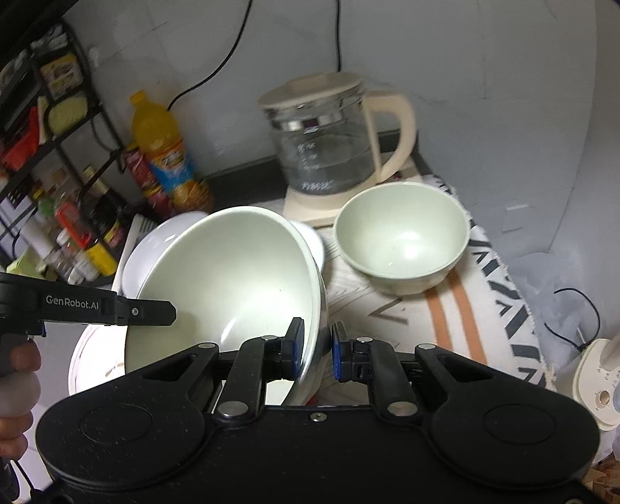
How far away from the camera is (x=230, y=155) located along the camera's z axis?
0.553 meters

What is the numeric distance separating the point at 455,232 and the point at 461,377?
269mm

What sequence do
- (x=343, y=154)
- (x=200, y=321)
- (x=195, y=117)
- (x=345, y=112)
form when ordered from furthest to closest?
(x=195, y=117)
(x=343, y=154)
(x=345, y=112)
(x=200, y=321)

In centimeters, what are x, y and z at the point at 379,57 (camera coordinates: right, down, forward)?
(10.7, -35.6, 41.8)

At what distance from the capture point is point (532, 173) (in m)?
0.598

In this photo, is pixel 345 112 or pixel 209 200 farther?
pixel 209 200

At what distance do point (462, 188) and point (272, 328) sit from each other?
2.061ft

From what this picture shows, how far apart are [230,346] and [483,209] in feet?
2.418

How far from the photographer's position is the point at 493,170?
0.597 meters

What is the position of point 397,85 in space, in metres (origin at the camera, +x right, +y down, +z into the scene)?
(0.148, -0.321, 0.460)

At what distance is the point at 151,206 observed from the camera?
53.7 centimetres

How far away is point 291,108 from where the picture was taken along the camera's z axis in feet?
1.062

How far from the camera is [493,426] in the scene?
44mm

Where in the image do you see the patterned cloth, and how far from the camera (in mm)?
[457, 310], 295 mm

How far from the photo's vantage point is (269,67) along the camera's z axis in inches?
16.82

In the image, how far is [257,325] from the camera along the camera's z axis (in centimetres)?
19.2

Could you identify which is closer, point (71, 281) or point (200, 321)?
point (200, 321)

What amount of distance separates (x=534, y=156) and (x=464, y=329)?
59.3 cm
